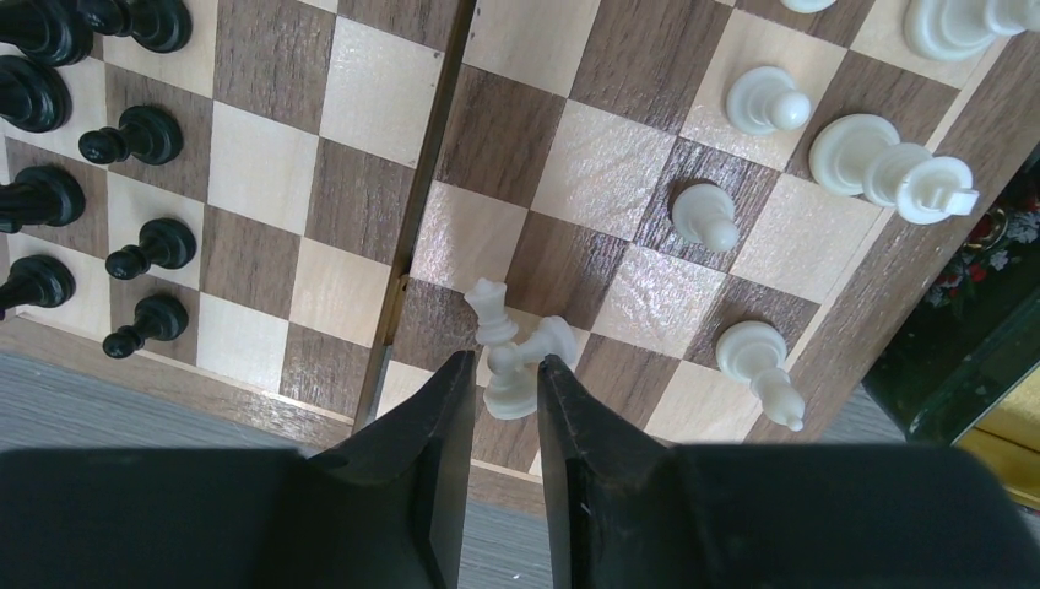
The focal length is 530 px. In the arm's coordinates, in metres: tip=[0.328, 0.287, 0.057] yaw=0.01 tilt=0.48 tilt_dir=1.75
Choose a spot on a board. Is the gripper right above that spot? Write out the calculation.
Board: pixel (590, 129)
Where the gripper would land: (503, 360)
Offset right in the picture ≈ 0.022 m
Offset up in the picture ≈ 0.063 m
Picture right, in the arm's axes = (cos(yaw), sin(yaw)) = (cos(0.01), sin(0.01)) = (1.000, 0.010)
Picture up, in the arm's axes = (-sin(yaw), cos(yaw)) = (-0.010, 1.000)
Move = offset right × picture right + offset up × picture up = 0.022 × (1.000, 0.010) + 0.063 × (-0.010, 1.000) = (0.021, 0.063) m
Target = tip + move = (0.328, 0.287) + (0.021, 0.063) = (0.349, 0.350) m
Length of the move = √(0.021² + 0.063²) = 0.066 m
Lined up (within 0.02 m)? 0.066 ≥ 0.02, so no
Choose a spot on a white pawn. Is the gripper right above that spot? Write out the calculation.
White pawn: pixel (767, 104)
Where the gripper would land: (503, 360)
Offset right in the picture ≈ 0.059 m
Offset up in the picture ≈ 0.069 m
Picture right, in the arm's axes = (cos(yaw), sin(yaw)) = (cos(0.01), sin(0.01)) = (1.000, 0.010)
Picture up, in the arm's axes = (-sin(yaw), cos(yaw)) = (-0.010, 1.000)
Move = offset right × picture right + offset up × picture up = 0.059 × (1.000, 0.010) + 0.069 × (-0.010, 1.000) = (0.058, 0.070) m
Target = tip + move = (0.328, 0.287) + (0.058, 0.070) = (0.386, 0.357) m
Length of the move = √(0.058² + 0.070²) = 0.091 m
Lined up (within 0.02 m)? 0.091 ≥ 0.02, so no
